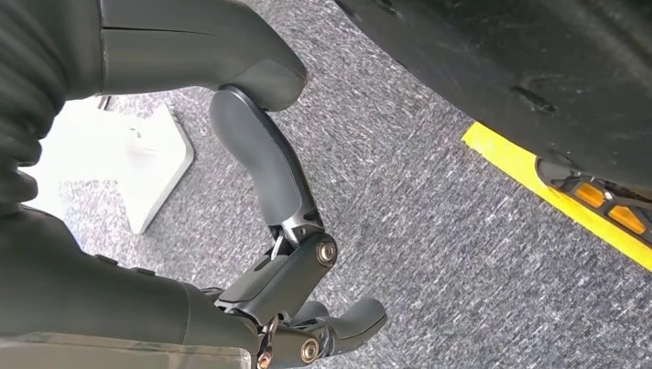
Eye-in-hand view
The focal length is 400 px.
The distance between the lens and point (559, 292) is 22.2 inches.
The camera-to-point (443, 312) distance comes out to 25.7 inches.
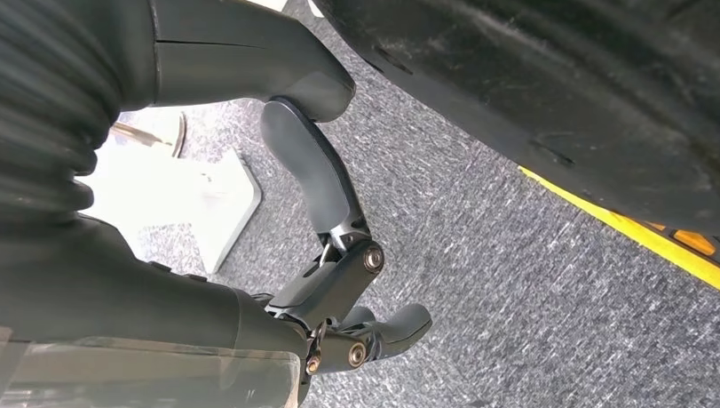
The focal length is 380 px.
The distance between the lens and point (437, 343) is 28.1 inches.
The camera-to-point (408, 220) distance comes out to 31.9 inches.
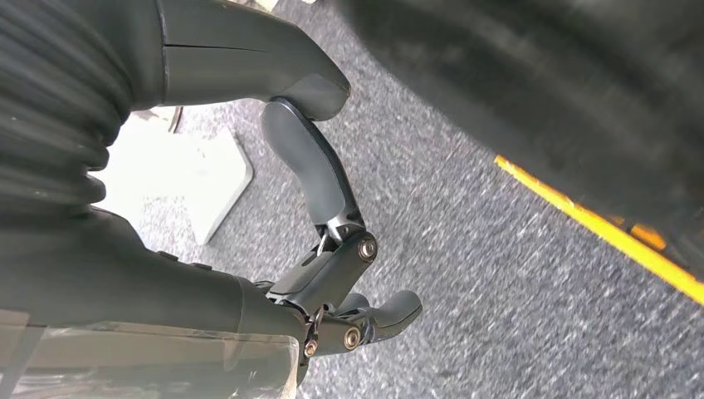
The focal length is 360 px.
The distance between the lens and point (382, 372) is 29.7 inches.
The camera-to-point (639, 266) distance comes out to 20.1 inches.
